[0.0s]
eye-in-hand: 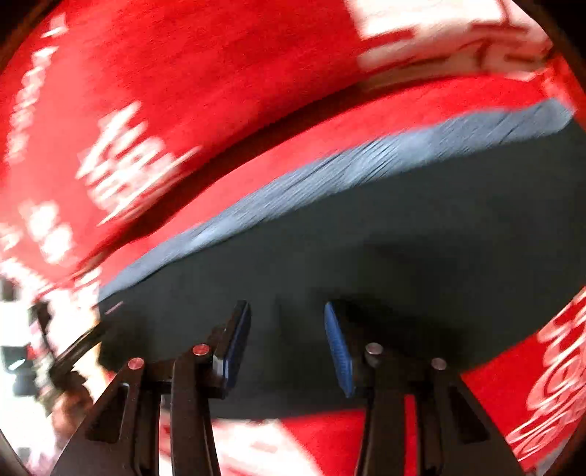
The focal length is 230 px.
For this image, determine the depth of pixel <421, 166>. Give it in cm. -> 14.8
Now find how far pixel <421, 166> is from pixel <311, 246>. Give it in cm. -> 11.3
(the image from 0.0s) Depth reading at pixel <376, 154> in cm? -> 16.2
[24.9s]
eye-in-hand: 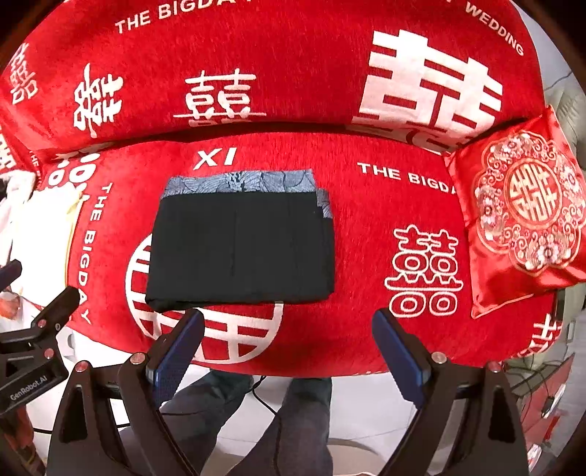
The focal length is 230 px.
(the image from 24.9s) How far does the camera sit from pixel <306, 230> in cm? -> 29.8
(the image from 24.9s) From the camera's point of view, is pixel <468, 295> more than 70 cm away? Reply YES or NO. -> NO
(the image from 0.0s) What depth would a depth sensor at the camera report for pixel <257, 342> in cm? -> 17.5
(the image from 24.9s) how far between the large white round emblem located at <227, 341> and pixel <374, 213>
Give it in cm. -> 32.7
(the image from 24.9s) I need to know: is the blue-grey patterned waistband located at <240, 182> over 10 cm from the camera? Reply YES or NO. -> YES
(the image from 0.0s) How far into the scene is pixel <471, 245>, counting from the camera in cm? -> 12.2
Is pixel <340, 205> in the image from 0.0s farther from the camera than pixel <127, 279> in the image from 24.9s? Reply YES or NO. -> NO
